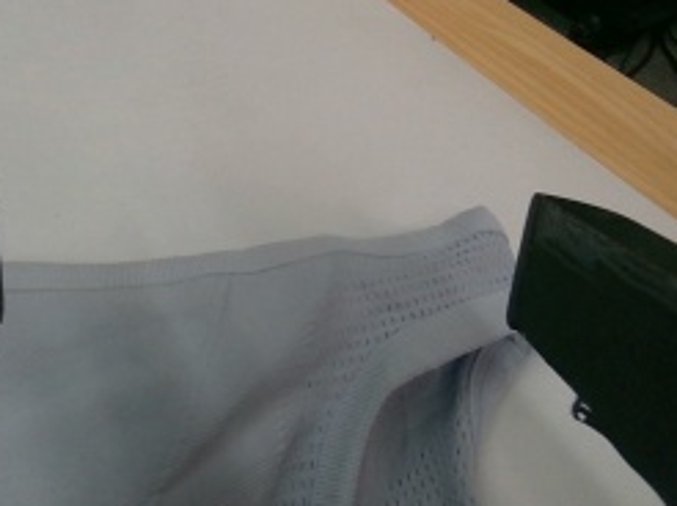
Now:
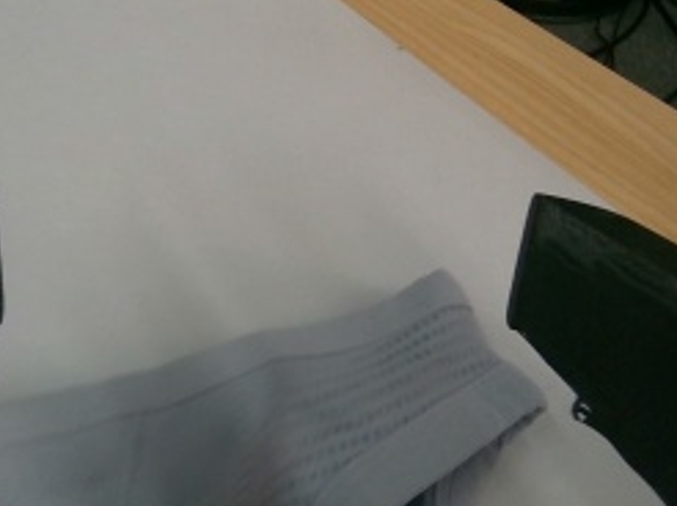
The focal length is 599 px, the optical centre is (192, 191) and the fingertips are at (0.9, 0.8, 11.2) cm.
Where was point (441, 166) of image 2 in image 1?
[471, 136]
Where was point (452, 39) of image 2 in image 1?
[478, 38]
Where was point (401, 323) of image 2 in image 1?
[444, 241]
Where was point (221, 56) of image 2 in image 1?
[274, 36]
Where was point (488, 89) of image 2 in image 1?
[510, 81]
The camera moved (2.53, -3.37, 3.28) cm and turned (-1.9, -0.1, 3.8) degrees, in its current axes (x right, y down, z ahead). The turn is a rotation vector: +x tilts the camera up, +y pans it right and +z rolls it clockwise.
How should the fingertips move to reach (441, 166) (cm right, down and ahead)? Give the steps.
In image 1: (471, 136)
Lens distortion: small
Corrected for the turn = (471, 136) rotated by (1.9, 0.1, -3.8) degrees = (468, 97)
Disparity in y = 97 - 166 = -69 px
Pixels from centre = 97 - 191 = -94 px
Depth = (focal length × move down - pixels from centre × move ahead) / disparity = (599 × (-3.37) - (-94) × 3.28) / (-69) = (-2018.63 - (-308.32)) / (-69) = -1710.31 / (-69) = 24.8 cm
Right of the camera = (x - centre x) × depth / focal length = (441 - 192) × 24.8 / 599 = 10.3 cm
Down from the camera = (y - centre y) × depth / focal length = (166 - 191) × 24.8 / 599 = -1.0 cm
From the fingertips = (right, down, depth) - fingertips = (10.3, -1.0, 24.8) - (0.9, 0.8, 11.2) = (9.4, -1.8, 13.6) cm
Would closing now pinch that exact spot? no
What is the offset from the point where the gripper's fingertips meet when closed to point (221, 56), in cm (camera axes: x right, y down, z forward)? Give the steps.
In image 1: (274, 36)
Lens distortion: small
Corrected for the turn = (274, 36) rotated by (1.9, 0.1, -3.8) degrees = (265, 9)
Disparity in y = 9 - 56 = -47 px
Pixels from centre = 9 - 191 = -182 px
Depth = (focal length × move down - pixels from centre × move ahead) / disparity = (599 × (-3.37) - (-182) × 3.28) / (-47) = (-2018.63 - (-596.96)) / (-47) = -1421.67 / (-47) = 30.2 cm
Right of the camera = (x - centre x) × depth / focal length = (221 - 192) × 30.2 / 599 = 1.5 cm
Down from the camera = (y - centre y) × depth / focal length = (56 - 191) × 30.2 / 599 = -6.8 cm
From the fingertips = (right, down, depth) - fingertips = (1.5, -6.8, 30.2) - (0.9, 0.8, 11.2) = (0.6, -7.6, 19.0) cm
Would closing now pinch that exact spot? no
